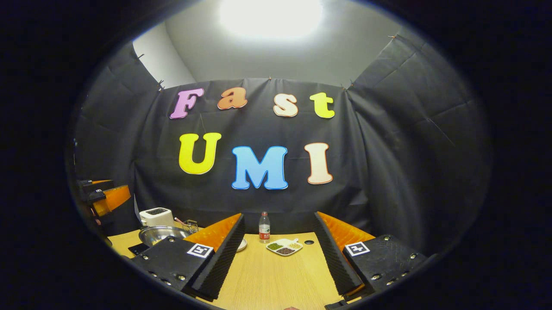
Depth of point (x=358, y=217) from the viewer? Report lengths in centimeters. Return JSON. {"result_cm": 67.9}
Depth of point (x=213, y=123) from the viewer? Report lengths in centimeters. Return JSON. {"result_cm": 91.0}
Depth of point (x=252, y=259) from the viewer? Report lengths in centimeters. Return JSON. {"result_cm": 45.8}
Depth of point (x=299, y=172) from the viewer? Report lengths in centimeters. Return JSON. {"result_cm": 86.0}
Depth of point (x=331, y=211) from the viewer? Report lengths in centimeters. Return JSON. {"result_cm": 77.3}
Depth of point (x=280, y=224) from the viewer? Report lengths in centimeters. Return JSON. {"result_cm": 76.8}
